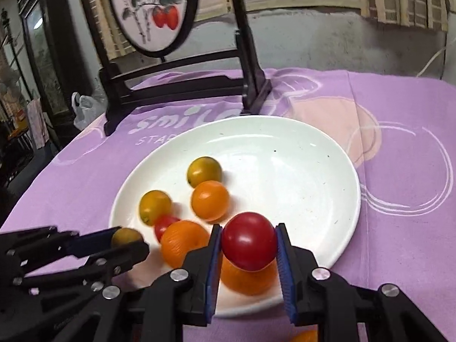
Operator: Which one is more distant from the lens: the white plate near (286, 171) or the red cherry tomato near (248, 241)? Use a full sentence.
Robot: In this photo, of the white plate near (286, 171) and the red cherry tomato near (248, 241), the more distant one is the white plate.
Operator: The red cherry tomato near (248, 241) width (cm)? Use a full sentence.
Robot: The width of the red cherry tomato near (248, 241) is 2.9 centimeters.
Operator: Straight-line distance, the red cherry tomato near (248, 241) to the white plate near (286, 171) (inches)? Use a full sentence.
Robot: As the crow flies, the red cherry tomato near (248, 241) to the white plate near (286, 171) is 6.5 inches.
